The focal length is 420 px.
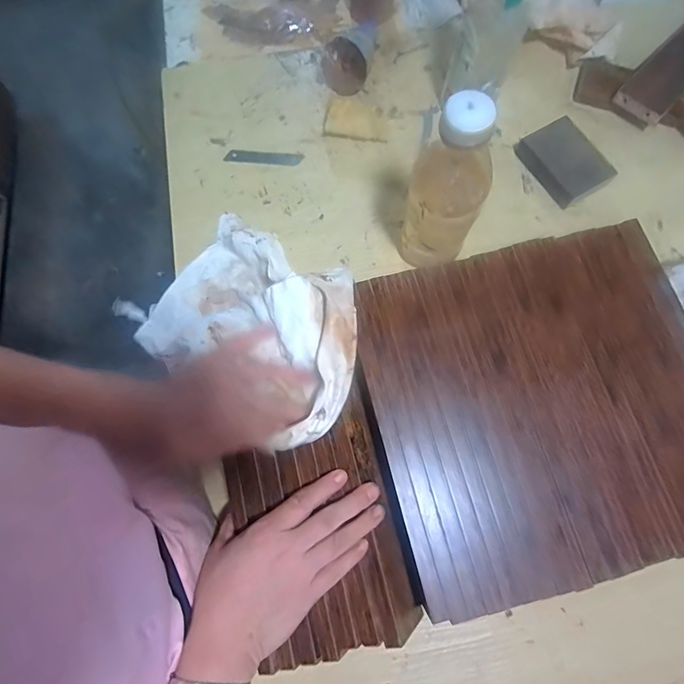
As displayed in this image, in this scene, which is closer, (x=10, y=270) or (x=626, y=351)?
(x=626, y=351)

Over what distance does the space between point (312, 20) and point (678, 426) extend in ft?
2.276

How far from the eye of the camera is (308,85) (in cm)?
57.8

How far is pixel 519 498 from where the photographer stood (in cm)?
37.1

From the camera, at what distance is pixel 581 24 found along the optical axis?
55.2 centimetres

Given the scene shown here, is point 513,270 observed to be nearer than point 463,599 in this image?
No

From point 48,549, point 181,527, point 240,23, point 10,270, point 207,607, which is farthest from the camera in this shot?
point 10,270

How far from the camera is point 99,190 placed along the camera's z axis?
1610 millimetres

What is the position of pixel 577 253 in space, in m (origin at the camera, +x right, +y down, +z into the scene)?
(0.242, -0.091, 0.434)

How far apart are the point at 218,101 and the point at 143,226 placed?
126.6cm

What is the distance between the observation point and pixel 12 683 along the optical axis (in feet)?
0.559

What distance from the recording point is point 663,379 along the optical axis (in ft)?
1.312

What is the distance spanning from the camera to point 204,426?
0.359m

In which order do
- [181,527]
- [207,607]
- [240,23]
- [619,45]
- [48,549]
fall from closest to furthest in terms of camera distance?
[48,549] < [207,607] < [181,527] < [619,45] < [240,23]

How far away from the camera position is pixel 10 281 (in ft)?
5.191

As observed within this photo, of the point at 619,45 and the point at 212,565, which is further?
the point at 619,45

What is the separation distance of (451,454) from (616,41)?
0.579 m

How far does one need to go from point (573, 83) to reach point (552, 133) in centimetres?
12.0

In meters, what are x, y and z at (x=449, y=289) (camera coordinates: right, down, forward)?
(0.109, -0.053, 0.428)

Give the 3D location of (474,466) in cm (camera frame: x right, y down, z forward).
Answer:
(11.9, 11.2, 38.2)

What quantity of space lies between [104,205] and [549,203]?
1642 millimetres

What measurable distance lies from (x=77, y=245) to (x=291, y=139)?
1440 mm

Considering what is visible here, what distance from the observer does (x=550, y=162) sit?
51.9cm
